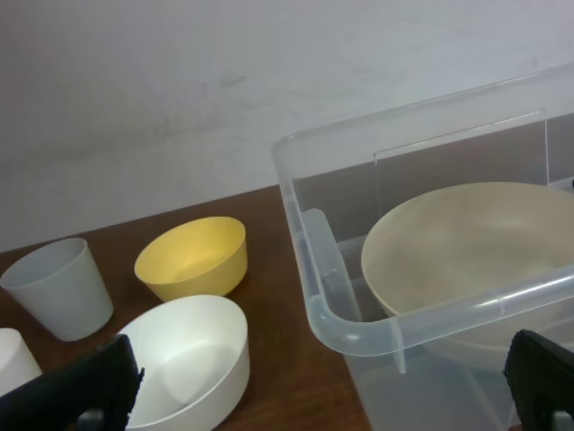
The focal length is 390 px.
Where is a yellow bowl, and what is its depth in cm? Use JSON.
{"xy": [194, 261], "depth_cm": 44.6}
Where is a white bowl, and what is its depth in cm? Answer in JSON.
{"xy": [188, 337], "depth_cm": 33.9}
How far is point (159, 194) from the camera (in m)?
0.63
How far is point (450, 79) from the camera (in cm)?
59.2
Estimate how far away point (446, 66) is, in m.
0.58
